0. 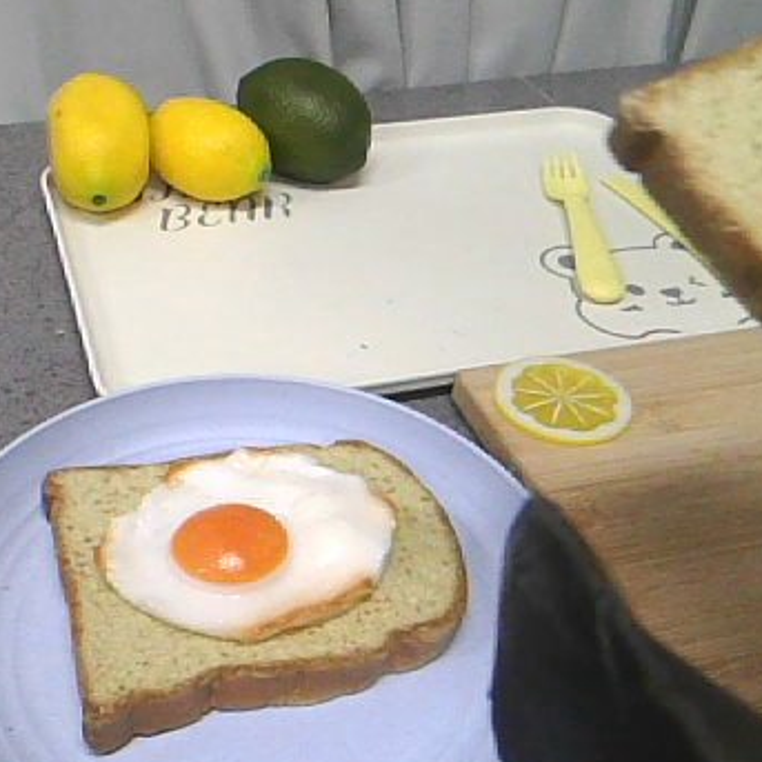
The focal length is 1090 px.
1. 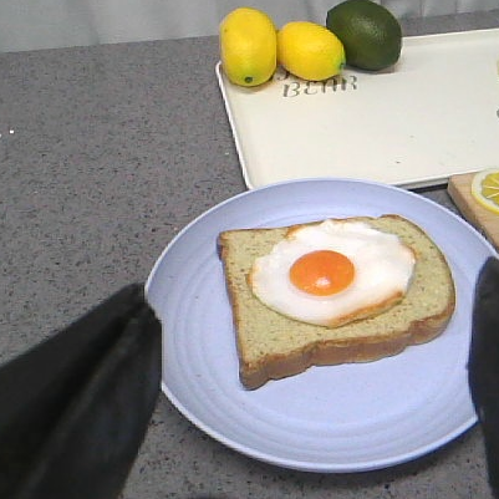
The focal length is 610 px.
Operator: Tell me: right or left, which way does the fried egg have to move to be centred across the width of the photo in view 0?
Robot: Right.
